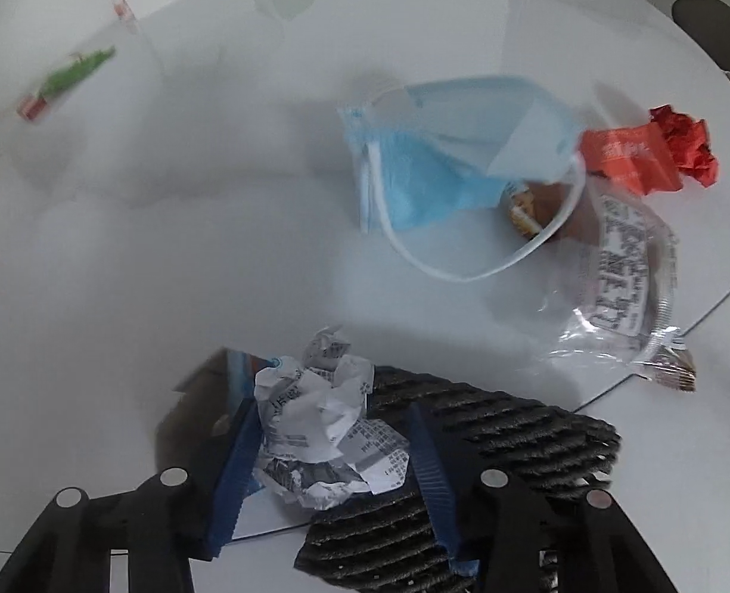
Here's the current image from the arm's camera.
Give the depth of the crumpled white paper ball at (327, 431) relative to the camera. I need it in centimeters. Tell me briefly.
Answer:
Somewhere near 9.0 cm.
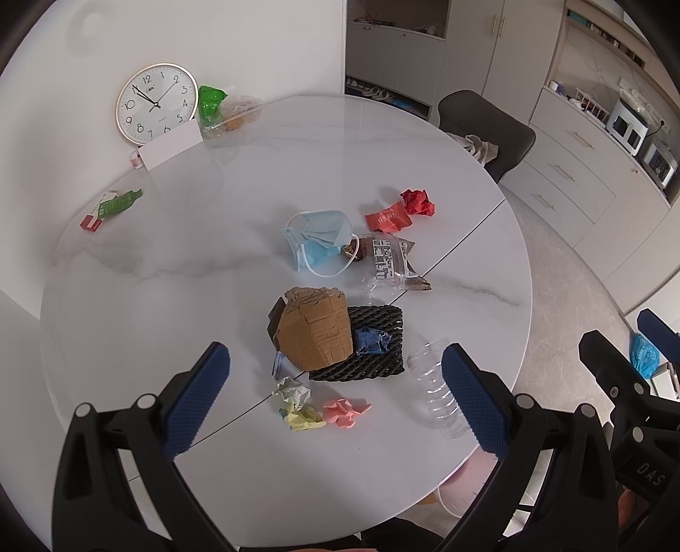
Give the depth of the blue face mask at (321, 242) relative to the camera. I need it in centimeters. Tell me briefly.
Answer:
Somewhere near 33.1 cm.
